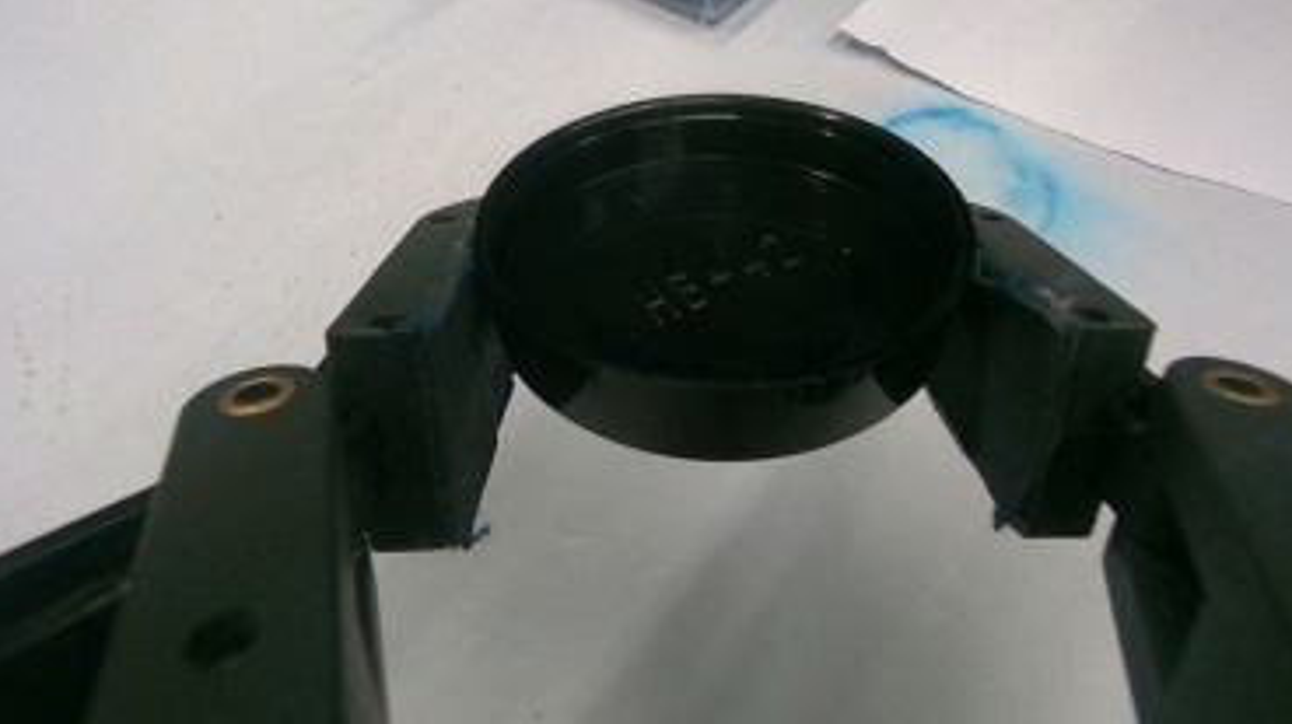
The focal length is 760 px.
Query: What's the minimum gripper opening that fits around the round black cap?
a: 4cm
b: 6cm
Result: b
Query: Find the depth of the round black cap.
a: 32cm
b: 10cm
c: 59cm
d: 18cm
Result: b
